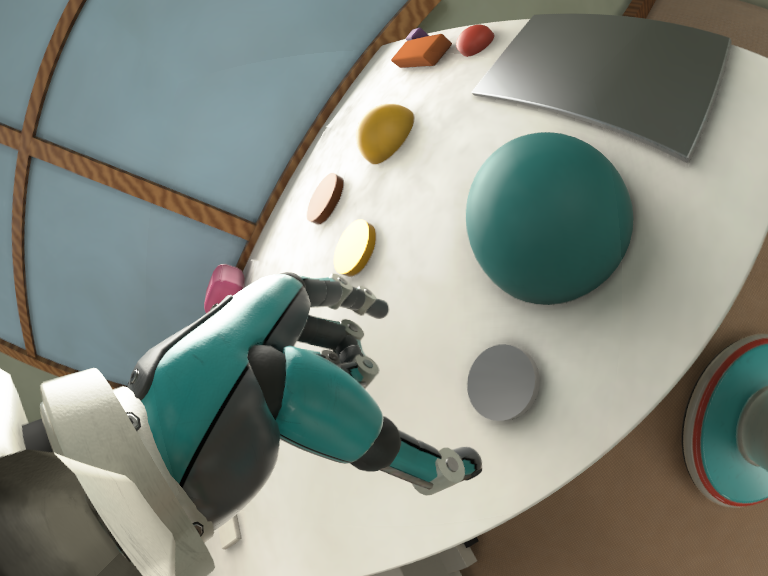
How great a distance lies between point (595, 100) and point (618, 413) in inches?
7.83

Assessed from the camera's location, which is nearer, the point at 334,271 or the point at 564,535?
the point at 334,271

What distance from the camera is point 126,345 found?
793 millimetres

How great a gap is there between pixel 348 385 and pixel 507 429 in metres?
0.13

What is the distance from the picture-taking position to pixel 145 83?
0.43m

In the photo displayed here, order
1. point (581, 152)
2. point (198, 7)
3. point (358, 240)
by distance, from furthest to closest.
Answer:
point (198, 7) > point (358, 240) > point (581, 152)

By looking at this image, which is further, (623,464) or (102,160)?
(623,464)

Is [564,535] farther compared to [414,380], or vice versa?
[564,535]

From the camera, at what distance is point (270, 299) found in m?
0.07

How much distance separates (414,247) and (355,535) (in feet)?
0.86

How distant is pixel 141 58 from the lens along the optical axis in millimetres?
389

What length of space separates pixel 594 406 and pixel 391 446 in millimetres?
119

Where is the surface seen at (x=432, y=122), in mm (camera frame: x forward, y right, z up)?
(300, 54, 184)

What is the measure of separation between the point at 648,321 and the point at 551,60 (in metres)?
0.23

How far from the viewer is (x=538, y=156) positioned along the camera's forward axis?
0.415 ft

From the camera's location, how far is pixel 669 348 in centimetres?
9.6

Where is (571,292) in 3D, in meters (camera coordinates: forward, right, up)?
(0.138, 0.098, -0.002)

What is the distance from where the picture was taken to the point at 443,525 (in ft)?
0.50

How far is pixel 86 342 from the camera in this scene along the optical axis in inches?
27.87

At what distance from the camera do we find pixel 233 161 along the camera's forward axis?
64.5cm

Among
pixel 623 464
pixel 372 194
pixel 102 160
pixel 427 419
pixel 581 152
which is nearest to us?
pixel 581 152

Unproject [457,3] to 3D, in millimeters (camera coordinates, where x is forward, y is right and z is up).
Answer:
(606, 221, 854)

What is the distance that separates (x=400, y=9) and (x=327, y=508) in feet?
3.18
